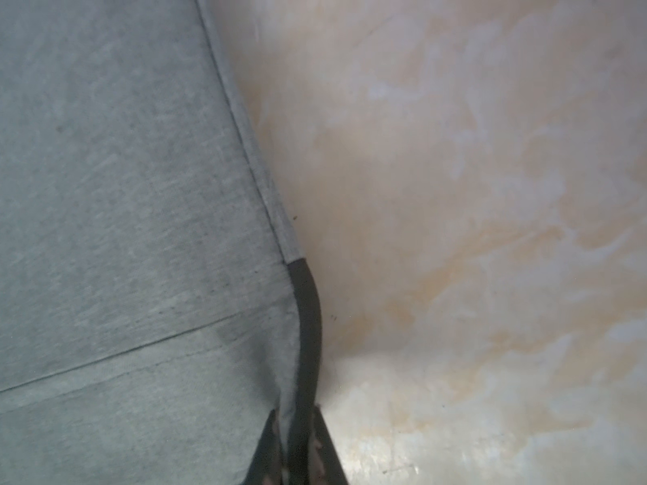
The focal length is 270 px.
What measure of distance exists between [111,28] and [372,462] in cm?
18.2

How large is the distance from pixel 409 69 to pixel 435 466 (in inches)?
5.48

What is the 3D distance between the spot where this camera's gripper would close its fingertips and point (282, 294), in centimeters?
3.7

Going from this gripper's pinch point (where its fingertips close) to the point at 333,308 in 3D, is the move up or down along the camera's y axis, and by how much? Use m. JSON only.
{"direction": "up", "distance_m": 0.028}

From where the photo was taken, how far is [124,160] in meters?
0.094

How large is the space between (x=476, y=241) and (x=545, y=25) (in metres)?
0.064

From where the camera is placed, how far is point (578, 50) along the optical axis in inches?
3.64

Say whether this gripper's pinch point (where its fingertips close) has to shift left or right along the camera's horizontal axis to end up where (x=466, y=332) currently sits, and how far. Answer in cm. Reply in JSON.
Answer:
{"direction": "right", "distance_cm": 6.1}

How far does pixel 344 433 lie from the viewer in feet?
0.380

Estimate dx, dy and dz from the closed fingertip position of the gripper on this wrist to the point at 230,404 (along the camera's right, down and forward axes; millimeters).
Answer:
(-29, 9, 14)

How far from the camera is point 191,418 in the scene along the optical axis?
0.352 ft

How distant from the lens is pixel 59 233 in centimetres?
9.9

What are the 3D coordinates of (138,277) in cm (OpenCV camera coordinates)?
(-7.1, 1.2, 9.6)

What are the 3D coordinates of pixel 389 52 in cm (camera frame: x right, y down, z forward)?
(2.3, -6.3, 10.3)

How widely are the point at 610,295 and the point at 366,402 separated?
3.44 inches

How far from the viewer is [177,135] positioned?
3.65 inches

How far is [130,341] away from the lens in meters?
0.099

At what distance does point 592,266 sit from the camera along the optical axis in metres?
0.095

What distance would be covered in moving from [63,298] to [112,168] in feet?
0.184

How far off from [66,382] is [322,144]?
0.147m

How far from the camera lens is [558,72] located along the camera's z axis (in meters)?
0.094

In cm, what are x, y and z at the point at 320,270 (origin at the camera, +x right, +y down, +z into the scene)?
(-0.2, 1.1, 11.2)
